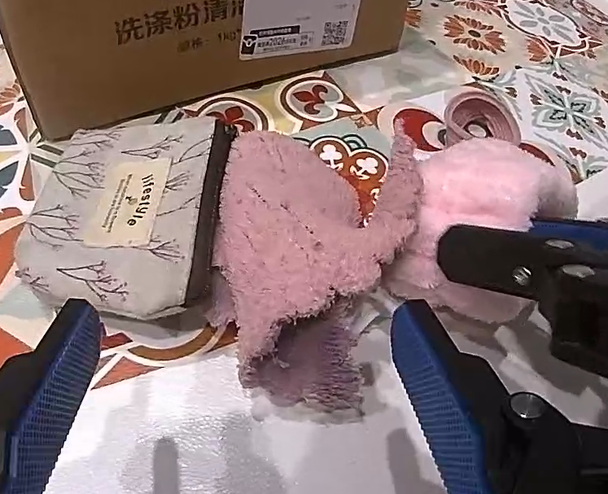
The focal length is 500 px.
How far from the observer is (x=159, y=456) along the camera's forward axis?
157 millimetres

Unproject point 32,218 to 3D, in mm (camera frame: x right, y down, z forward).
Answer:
(-109, -9, 181)

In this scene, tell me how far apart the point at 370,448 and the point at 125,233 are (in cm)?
11.7

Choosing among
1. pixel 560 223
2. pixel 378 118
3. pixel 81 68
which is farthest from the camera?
pixel 378 118

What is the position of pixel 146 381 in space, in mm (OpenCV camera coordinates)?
(-56, 50, 173)

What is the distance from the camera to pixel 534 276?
0.396 feet

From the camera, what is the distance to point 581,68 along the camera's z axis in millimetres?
323

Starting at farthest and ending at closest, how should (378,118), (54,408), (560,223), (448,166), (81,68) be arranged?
(378,118) → (81,68) → (448,166) → (560,223) → (54,408)

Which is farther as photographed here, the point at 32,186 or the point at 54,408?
the point at 32,186

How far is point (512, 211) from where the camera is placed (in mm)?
154

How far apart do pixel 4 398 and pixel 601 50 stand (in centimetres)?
44.9

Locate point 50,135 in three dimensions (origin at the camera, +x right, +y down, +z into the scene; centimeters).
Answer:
(-13.4, -5.7, 23.5)

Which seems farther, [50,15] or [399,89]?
[399,89]

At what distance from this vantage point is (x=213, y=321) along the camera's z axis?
0.176 metres

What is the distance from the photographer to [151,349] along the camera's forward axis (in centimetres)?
18.0

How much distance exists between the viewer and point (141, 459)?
0.509ft

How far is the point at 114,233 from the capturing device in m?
0.174

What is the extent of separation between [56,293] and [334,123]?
0.166 metres

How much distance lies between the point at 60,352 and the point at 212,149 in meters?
0.124

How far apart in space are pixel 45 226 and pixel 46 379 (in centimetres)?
11.5

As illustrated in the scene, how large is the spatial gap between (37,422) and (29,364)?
0.014 m

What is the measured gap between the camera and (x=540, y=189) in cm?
16.0

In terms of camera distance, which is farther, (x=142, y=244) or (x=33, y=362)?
(x=142, y=244)
